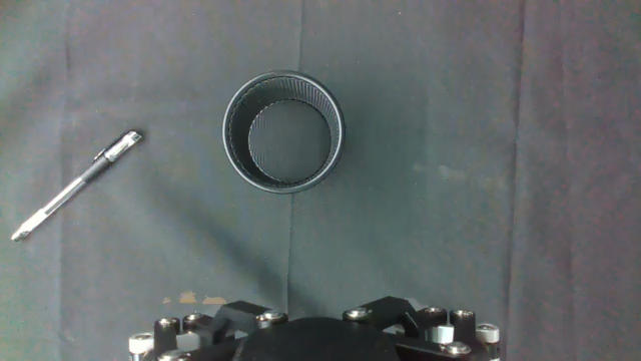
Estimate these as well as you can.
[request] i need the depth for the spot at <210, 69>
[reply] It's about 42.3 cm away.
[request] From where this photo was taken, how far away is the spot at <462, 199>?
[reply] I'd say 42.7 cm.
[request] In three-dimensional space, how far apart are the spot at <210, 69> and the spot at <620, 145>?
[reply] Close to 39.3 cm.
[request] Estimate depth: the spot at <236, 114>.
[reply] I'd estimate 34.7 cm.
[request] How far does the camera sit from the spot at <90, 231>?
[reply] Its depth is about 42.0 cm.
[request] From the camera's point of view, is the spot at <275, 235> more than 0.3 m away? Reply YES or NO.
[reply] YES
